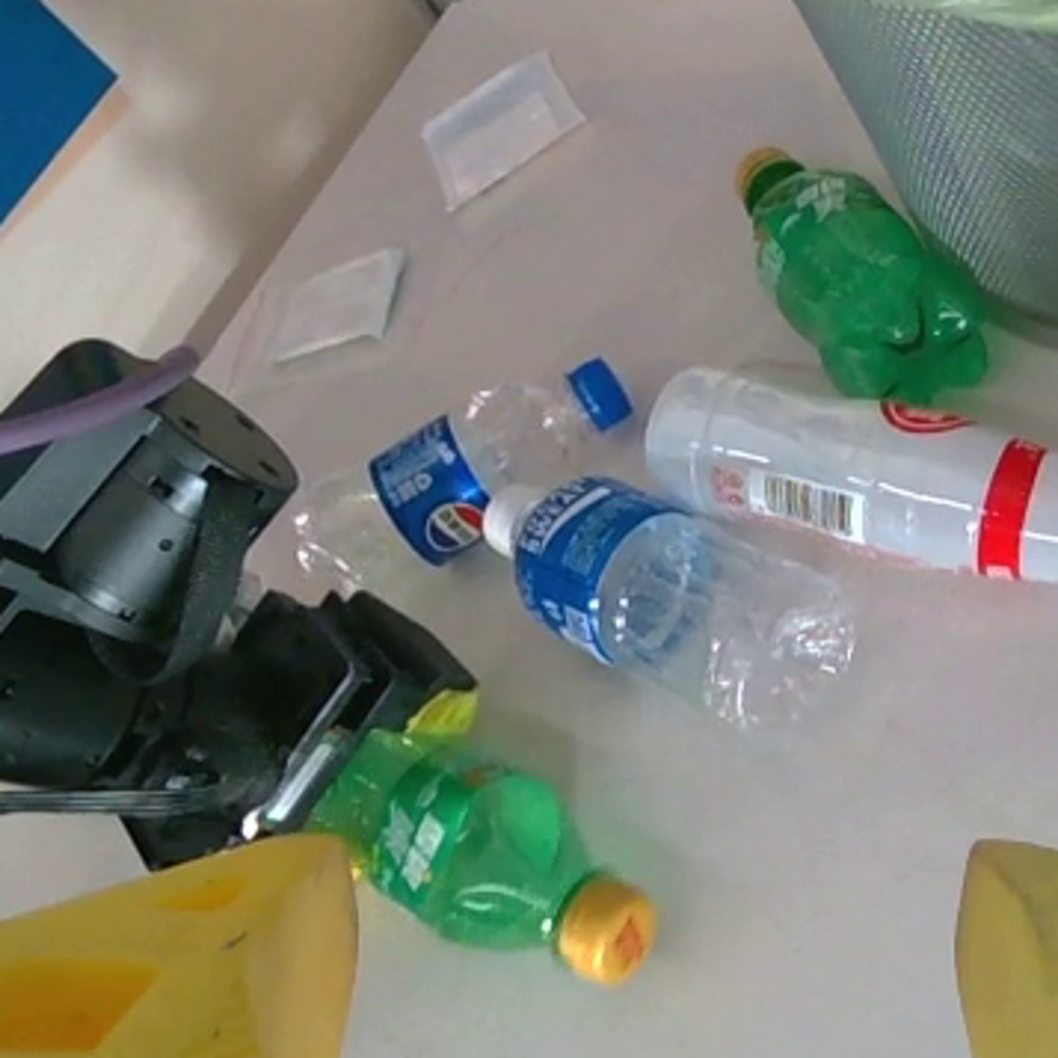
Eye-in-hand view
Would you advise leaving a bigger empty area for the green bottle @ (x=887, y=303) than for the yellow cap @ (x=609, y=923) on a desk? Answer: yes
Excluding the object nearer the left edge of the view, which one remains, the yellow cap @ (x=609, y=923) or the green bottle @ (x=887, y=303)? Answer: the green bottle
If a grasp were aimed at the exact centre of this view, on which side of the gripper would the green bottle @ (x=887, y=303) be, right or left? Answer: right
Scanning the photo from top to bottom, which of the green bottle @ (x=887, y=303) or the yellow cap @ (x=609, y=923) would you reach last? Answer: the yellow cap
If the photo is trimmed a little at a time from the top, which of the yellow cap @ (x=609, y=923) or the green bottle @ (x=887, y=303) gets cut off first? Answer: the green bottle
